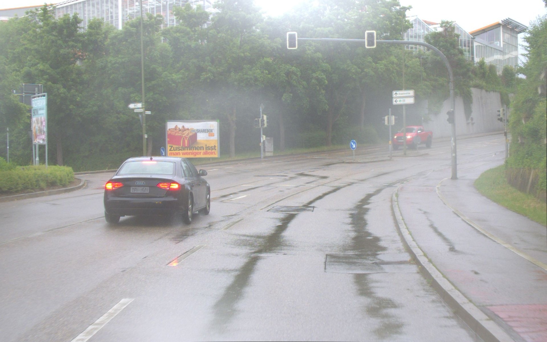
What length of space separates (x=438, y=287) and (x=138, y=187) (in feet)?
30.1

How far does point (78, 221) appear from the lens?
20560 mm

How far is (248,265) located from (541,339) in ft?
21.2

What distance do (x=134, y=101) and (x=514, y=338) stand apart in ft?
201

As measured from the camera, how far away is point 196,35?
71.9 meters

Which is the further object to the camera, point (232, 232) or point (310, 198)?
point (310, 198)

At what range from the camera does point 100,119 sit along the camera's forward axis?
7272 cm

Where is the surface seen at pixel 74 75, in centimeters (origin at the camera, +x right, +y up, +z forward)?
(-1364, 632, 6764)

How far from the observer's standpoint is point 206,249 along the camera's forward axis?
15.3m

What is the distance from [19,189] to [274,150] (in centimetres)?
4341

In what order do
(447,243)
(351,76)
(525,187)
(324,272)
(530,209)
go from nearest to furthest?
(324,272) < (447,243) < (530,209) < (525,187) < (351,76)

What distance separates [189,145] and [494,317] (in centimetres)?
6092

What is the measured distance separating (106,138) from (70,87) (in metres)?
5.75

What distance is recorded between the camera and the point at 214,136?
69.3m

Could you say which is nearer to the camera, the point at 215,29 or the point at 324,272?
the point at 324,272

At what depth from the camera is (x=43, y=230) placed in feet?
59.2

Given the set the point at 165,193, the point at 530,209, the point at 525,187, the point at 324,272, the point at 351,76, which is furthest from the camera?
the point at 351,76

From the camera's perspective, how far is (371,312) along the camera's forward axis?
9.58 meters

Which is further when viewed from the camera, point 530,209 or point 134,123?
point 134,123

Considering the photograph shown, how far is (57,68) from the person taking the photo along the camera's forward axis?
66.0 m

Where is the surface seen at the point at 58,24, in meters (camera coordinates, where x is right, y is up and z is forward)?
(-14.86, 9.89, 68.19)

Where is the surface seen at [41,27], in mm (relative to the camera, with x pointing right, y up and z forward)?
(-16783, 10149, 71219)

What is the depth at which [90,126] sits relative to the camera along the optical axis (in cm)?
7303
